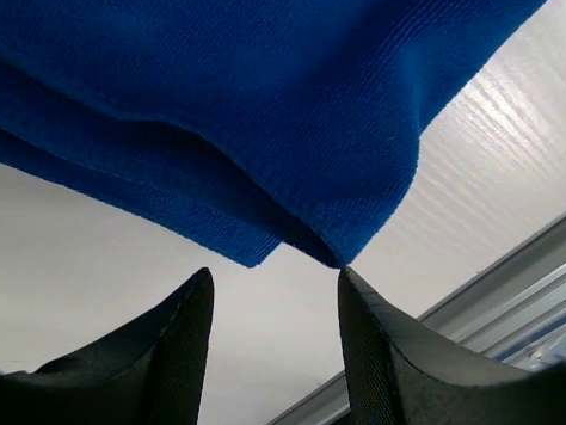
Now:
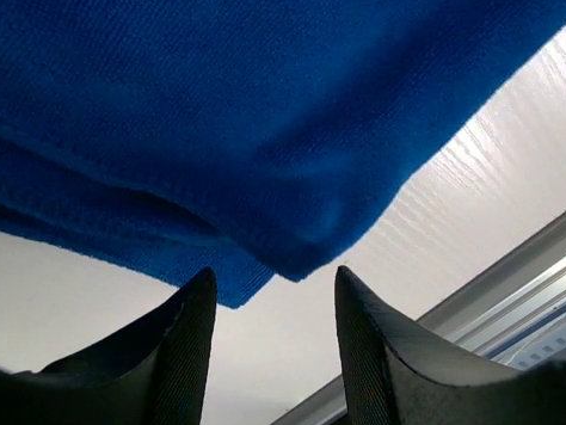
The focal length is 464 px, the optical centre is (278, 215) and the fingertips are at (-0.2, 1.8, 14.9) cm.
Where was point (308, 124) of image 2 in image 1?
[320, 66]
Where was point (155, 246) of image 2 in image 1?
[170, 194]
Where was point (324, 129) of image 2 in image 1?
[335, 72]
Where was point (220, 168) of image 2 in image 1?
[229, 111]
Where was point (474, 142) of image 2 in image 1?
[504, 97]
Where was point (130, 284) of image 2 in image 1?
[147, 237]
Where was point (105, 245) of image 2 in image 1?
[121, 190]
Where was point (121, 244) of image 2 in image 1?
[136, 189]
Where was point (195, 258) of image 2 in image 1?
[209, 211]
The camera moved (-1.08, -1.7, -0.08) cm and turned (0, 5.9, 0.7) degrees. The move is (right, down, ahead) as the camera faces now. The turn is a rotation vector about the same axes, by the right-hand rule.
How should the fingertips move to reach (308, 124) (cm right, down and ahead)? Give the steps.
Same point in image 1: (320, 66)
Lens distortion: small
Corrected for the turn = (320, 66) rotated by (0, -5.9, -0.7) degrees = (270, 66)
Parallax in y = 66 - 124 = -58 px
Pixels from centre = 66 - 215 = -149 px
Depth = (focal length · move down - pixels from centre · move ahead) / parallax = (464 · (-1.7) - (-149) · (-0.08)) / (-58) = (-788.8 - 11.92) / (-58) = -800.72 / (-58) = 13.8 cm
Right of the camera = (x - centre x) · depth / focal length = (308 - 278) · 13.8 / 464 = 0.9 cm
Down from the camera = (y - centre y) · depth / focal length = (124 - 215) · 13.8 / 464 = -2.7 cm
From the fingertips = (right, down, depth) - fingertips = (0.9, -2.7, 13.8) - (-0.2, 1.8, 14.9) = (1.1, -4.5, -1.1) cm
Is that point where the fingertips would close? no
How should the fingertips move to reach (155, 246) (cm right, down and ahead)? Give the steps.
Same point in image 1: (170, 194)
Lens distortion: small
Corrected for the turn = (170, 194) rotated by (0, -5.9, -0.7) degrees = (118, 195)
Parallax in y = 195 - 246 = -51 px
Pixels from centre = 195 - 215 = -20 px
Depth = (focal length · move down - pixels from centre · move ahead) / parallax = (464 · (-1.7) - (-20) · (-0.08)) / (-51) = (-788.8 - 1.6) / (-51) = -790.4 / (-51) = 15.5 cm
Right of the camera = (x - centre x) · depth / focal length = (155 - 278) · 15.5 / 464 = -4.1 cm
Down from the camera = (y - centre y) · depth / focal length = (246 - 215) · 15.5 / 464 = 1.0 cm
From the fingertips = (right, down, depth) - fingertips = (-4.1, 1.0, 15.5) - (-0.2, 1.8, 14.9) = (-3.9, -0.8, 0.6) cm
Is that point where the fingertips would close? maybe
